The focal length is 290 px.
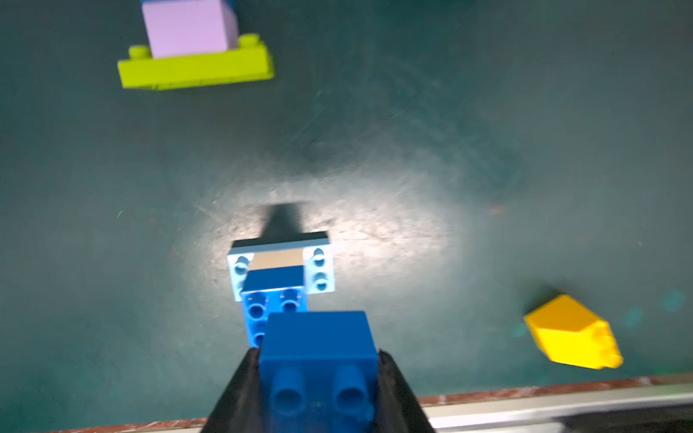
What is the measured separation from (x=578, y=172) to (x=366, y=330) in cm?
17.9

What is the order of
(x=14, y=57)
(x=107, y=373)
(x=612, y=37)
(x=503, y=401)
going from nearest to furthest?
(x=14, y=57), (x=612, y=37), (x=107, y=373), (x=503, y=401)

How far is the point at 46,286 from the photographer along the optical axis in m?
0.167

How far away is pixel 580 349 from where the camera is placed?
200 mm

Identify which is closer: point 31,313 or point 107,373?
point 31,313

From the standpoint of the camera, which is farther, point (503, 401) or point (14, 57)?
point (503, 401)

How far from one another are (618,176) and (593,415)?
19.1 cm

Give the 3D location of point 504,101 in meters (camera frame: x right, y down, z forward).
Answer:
(0.087, -0.061, 0.169)

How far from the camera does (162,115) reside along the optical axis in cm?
14.5

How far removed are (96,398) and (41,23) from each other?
8.98 inches

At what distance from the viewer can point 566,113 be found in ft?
0.578

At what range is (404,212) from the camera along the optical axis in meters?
0.183

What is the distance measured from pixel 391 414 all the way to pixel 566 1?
199 mm

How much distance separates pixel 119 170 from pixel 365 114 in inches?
5.56

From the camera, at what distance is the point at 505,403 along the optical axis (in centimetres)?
25.0

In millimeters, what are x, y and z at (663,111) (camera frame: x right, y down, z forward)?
(182, -58, 184)

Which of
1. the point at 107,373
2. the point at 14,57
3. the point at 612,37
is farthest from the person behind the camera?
the point at 107,373

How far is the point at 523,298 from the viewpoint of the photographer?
21.6 cm

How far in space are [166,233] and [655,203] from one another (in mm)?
307

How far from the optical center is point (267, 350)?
0.246 ft

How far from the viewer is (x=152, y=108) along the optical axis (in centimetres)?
14.4

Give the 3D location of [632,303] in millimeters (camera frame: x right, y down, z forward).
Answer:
(201, 57, 230)
